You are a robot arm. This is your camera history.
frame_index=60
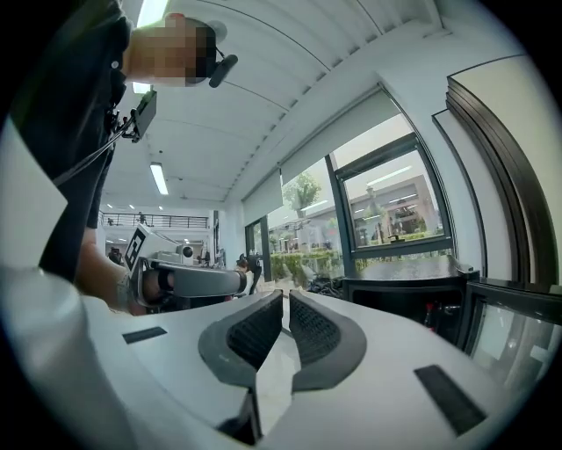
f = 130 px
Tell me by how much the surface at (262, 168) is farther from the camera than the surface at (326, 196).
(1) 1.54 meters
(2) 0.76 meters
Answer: 2
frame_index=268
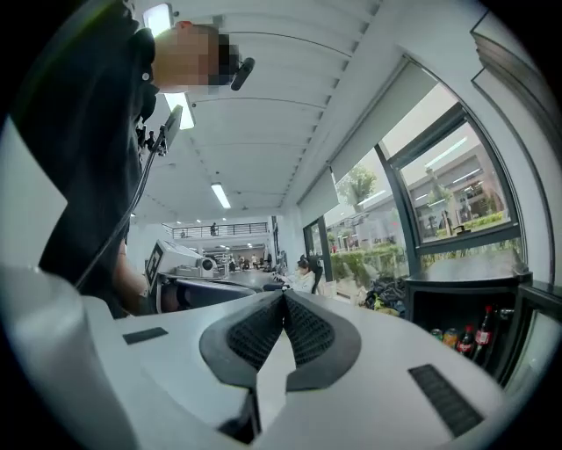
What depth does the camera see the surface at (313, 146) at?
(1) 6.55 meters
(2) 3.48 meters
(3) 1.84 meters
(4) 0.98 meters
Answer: 3
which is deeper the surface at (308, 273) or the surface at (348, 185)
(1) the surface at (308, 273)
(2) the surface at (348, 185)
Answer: 1
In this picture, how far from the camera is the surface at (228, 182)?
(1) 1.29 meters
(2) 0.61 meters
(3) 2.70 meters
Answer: 3
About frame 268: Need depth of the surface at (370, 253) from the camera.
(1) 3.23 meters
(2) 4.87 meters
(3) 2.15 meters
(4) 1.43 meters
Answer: 4
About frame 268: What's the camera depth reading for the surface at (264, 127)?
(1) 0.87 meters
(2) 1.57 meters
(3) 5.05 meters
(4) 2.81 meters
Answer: 2
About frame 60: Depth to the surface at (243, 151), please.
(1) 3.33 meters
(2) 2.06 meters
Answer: 2
